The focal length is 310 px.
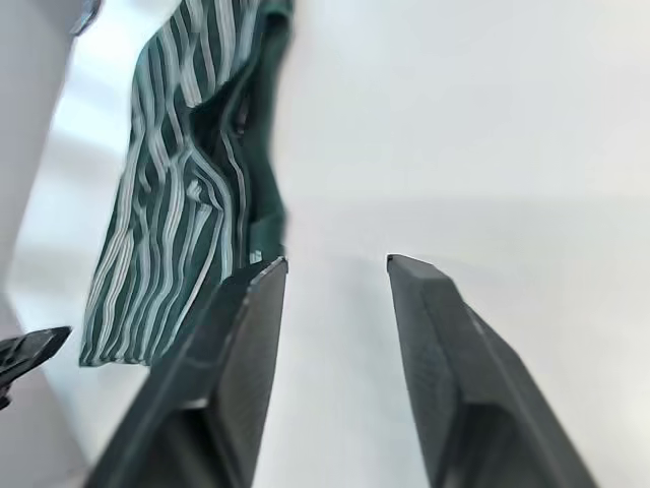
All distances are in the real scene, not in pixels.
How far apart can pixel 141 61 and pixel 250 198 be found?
27.1 cm

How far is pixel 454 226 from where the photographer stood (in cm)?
10.9

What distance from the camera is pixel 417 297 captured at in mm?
69

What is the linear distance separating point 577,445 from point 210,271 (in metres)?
0.181

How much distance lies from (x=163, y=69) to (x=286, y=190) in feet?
0.737

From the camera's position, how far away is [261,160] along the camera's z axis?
17.6 cm

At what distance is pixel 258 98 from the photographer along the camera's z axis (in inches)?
7.43

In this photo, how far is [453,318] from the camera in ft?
0.206

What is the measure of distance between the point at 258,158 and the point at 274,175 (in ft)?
0.057

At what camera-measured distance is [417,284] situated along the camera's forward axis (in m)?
0.072

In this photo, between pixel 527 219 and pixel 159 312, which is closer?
pixel 527 219

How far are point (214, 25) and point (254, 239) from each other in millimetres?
175

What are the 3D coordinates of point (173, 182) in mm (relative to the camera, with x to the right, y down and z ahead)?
(-123, -59, 243)

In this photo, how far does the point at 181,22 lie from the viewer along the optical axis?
267 mm

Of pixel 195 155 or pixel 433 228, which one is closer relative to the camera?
pixel 433 228

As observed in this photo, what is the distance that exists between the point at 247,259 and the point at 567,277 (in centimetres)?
13.9

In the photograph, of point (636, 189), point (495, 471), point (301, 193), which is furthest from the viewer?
point (301, 193)

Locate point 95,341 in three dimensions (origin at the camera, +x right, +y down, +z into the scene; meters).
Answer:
(-0.219, 0.079, 0.289)

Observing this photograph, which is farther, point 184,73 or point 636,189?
point 184,73

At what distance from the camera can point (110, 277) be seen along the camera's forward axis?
30.0 centimetres

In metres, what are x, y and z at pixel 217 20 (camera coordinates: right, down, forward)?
(-0.081, -0.170, 0.223)

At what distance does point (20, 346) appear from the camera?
26.0 centimetres

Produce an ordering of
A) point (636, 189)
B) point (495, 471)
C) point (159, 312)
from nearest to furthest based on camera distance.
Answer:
1. point (495, 471)
2. point (636, 189)
3. point (159, 312)
